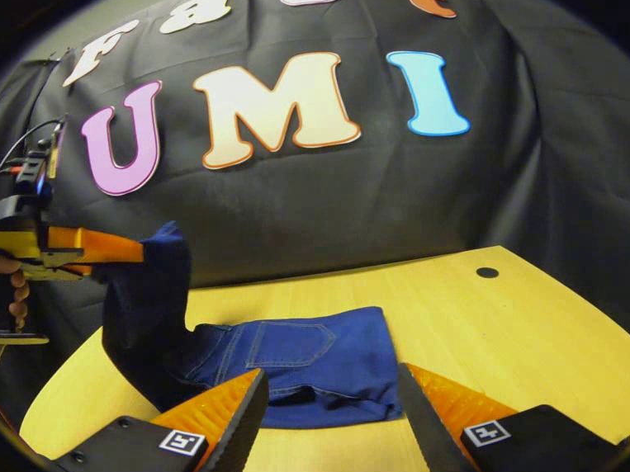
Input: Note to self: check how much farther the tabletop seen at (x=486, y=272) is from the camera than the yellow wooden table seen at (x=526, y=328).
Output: Roughly 0.201 meters
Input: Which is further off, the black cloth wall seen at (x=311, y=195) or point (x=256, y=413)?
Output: The black cloth wall seen at (x=311, y=195)
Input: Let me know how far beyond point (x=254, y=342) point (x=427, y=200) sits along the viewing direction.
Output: Roughly 0.229 meters
